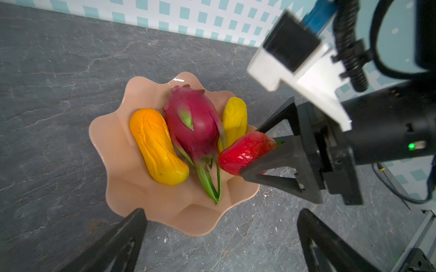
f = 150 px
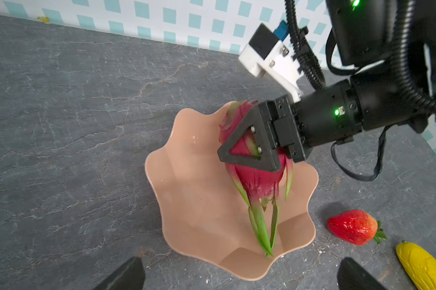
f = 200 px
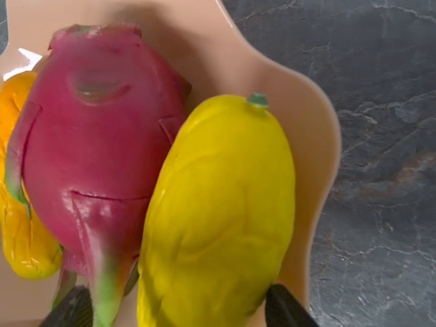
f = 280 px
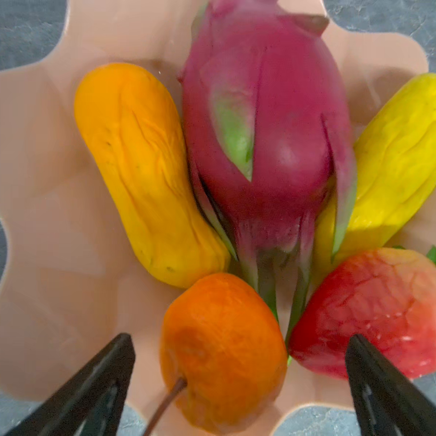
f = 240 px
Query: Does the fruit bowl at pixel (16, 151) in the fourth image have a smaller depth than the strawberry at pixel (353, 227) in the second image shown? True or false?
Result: true
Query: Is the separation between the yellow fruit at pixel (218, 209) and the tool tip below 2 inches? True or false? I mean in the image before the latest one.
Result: true
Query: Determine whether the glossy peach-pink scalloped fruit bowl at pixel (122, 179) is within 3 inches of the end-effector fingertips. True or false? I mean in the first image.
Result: false
